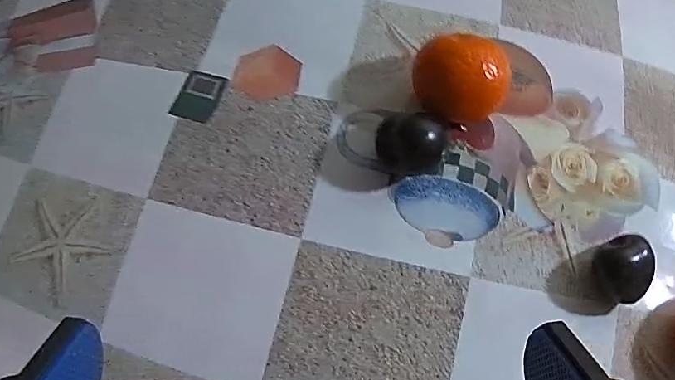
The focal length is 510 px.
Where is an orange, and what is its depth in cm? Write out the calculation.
Location: (458, 73)
Edge pixels: (461, 33), (461, 123)
Span in the image = 123 − 33 = 90 px
True span ≈ 3.5 cm
Depth = focal length × true span ÷ span in the image = 510 × 3.5 ÷ 90 = 19.8 cm
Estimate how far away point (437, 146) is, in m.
0.186
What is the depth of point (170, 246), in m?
0.197
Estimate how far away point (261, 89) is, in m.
0.222
